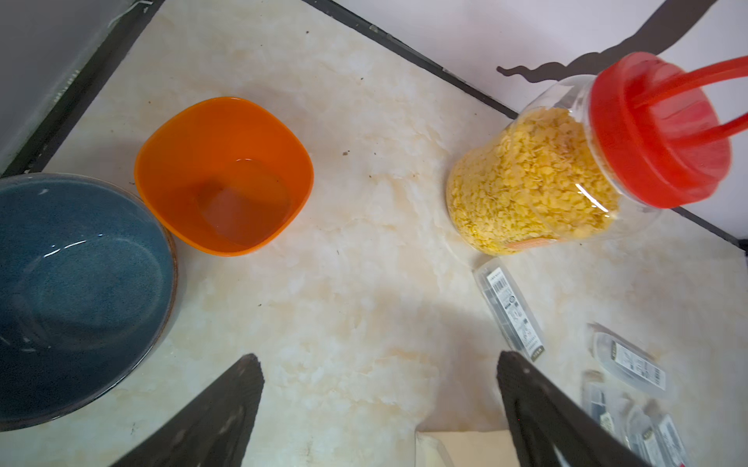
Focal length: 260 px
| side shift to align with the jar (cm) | right 16.1 |
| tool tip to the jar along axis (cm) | 11.6 |
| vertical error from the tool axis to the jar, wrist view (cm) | up 5.1 |
